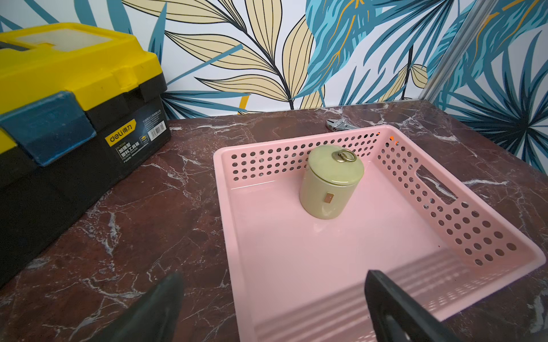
**can u tell if the tea canister @ (x=328, y=187) is left or right of gripper**
right

**Is the gripper going to be short of the tea canister @ (x=328, y=187) even after moving 10 cm in the direction it points? Yes or no?**
yes

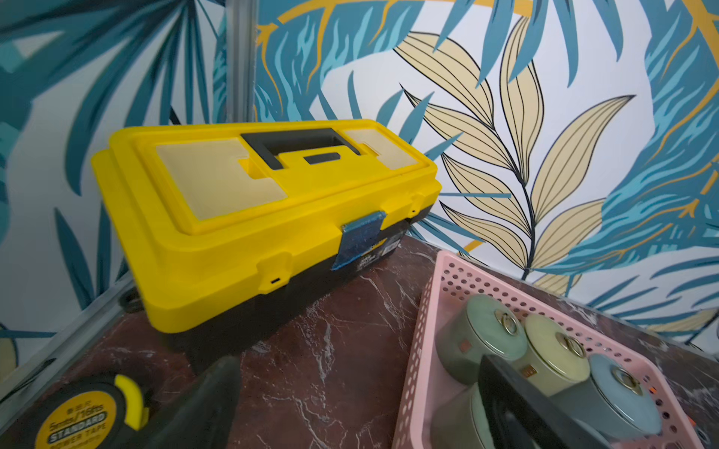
**can u tell if the tape measure @ (x=78, y=416) is left or right of gripper**
left

**Is the gripper going to be short of the tape measure @ (x=78, y=416) even after moving 10 cm in the direction it points? Yes or no?**
no

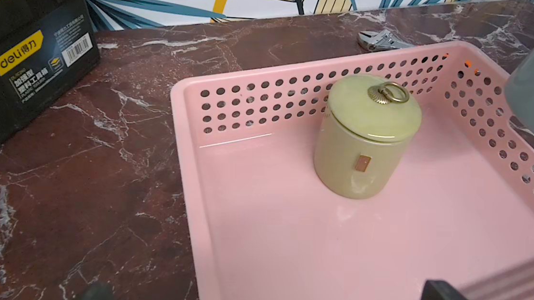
**can u tell if the yellow-green canister @ (x=361, y=145) is left or right of gripper**
right

**Is the gripper going to be short of the yellow-green canister @ (x=361, y=145) even after moving 30 cm in the direction it points? Yes or no?**
no

